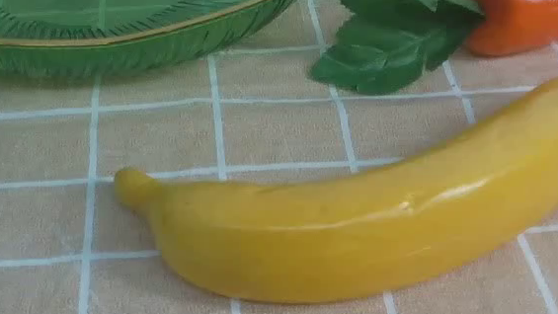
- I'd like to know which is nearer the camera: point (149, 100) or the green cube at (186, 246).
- I don't see a green cube.
